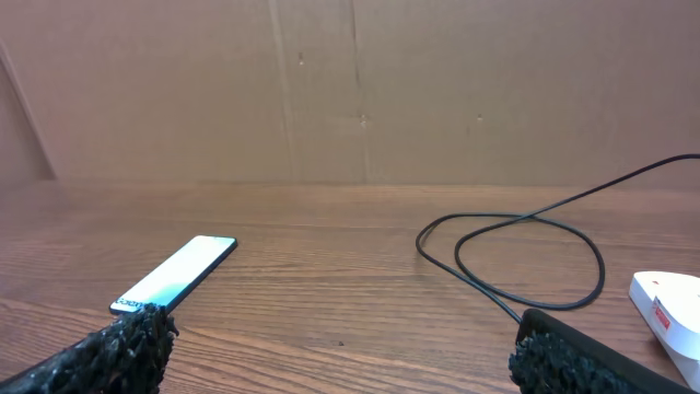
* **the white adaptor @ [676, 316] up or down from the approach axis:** down
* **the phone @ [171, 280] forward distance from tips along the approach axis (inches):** 10.9
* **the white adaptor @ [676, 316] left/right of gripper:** right
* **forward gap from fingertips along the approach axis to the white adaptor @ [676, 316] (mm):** 124
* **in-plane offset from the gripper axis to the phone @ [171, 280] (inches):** left: 8.5; down: 8.0
